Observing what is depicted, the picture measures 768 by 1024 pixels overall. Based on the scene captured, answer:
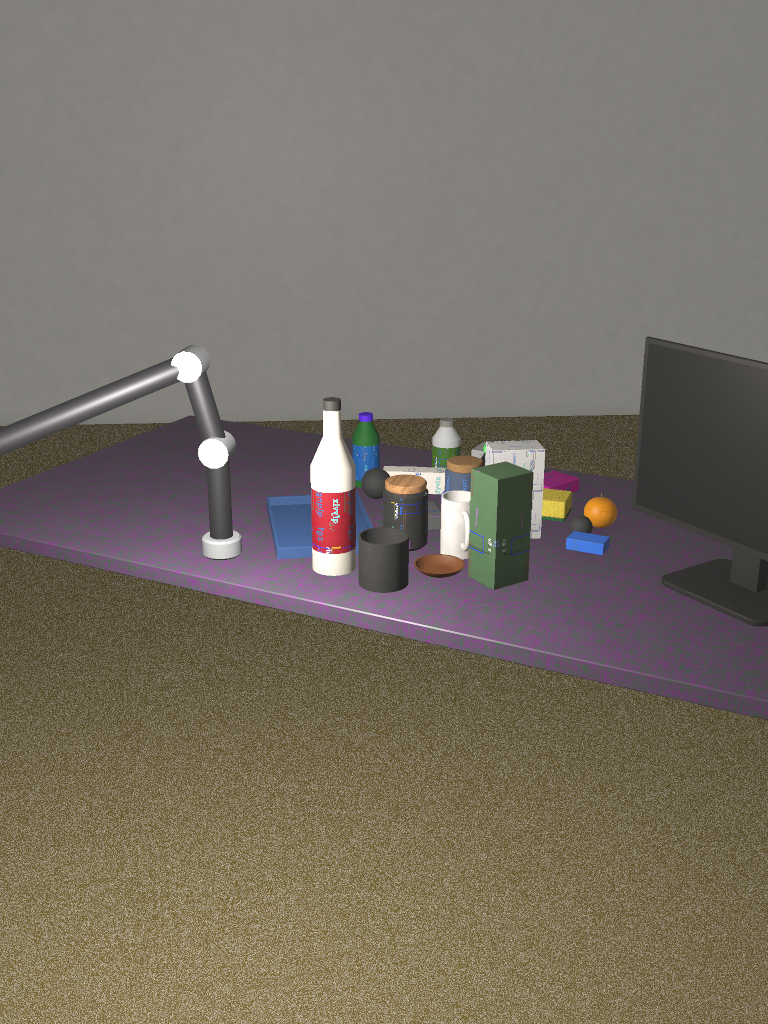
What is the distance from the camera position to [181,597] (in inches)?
141.26

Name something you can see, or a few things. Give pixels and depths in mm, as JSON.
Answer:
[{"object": "ball", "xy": [374, 482], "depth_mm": 2283}, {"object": "bottle", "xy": [333, 498], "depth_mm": 1896}]

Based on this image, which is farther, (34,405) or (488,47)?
(34,405)

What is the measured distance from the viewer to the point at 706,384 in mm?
1848

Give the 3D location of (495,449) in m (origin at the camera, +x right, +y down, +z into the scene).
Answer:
(0.202, -0.113, 2.049)

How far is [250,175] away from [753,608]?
155.87 inches

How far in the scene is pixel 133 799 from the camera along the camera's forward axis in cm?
254.9

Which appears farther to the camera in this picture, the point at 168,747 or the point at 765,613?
the point at 168,747

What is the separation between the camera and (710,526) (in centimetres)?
189.8

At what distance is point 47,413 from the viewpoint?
1858 mm

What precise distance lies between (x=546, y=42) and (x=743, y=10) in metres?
0.900

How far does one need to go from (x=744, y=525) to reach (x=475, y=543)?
0.437 metres

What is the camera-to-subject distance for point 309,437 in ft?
9.003

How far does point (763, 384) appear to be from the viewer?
175.3cm

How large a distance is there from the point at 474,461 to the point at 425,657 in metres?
1.244

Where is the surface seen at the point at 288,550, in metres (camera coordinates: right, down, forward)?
(-0.169, 0.068, 2.010)

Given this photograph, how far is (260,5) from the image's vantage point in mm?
4935

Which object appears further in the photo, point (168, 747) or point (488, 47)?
point (488, 47)
